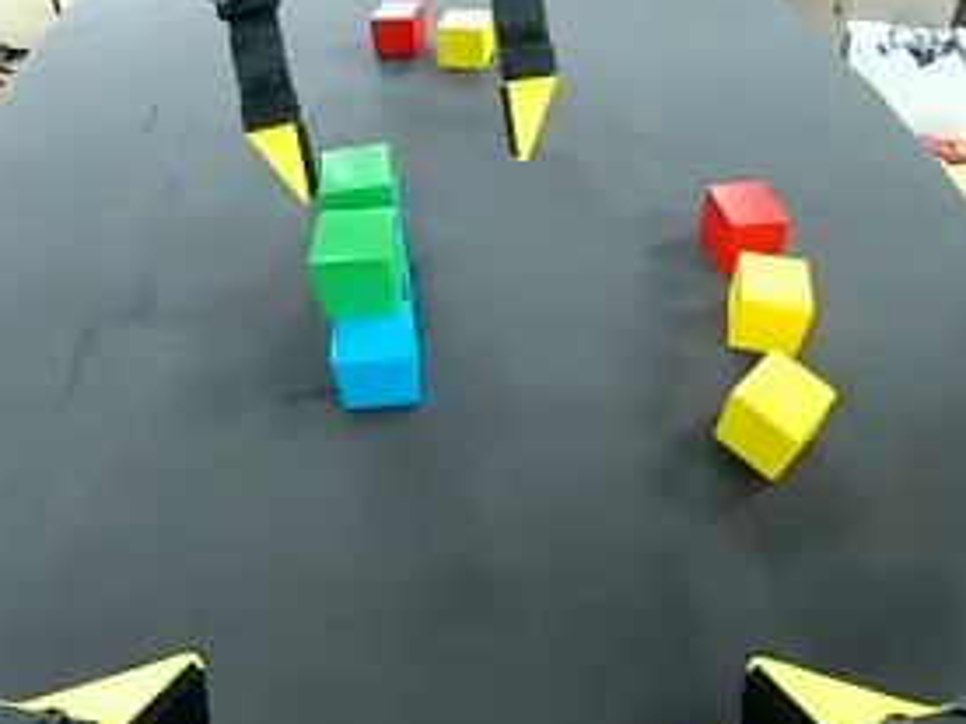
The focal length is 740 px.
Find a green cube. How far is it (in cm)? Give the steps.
Pixel: (355, 253)
Endpoints: (357, 211), (357, 316)
Apparent span = 316 − 211 = 105 px
Actual span ≈ 4.0 cm
Distance from the camera = focal length × actual span ÷ apparent span = 740 × 4.0 ÷ 105 = 28.2 cm
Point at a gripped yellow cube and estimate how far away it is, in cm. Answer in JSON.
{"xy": [463, 33], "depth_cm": 42.9}
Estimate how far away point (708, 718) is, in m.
0.212
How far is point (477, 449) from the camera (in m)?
0.278
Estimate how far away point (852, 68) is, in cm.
45.4
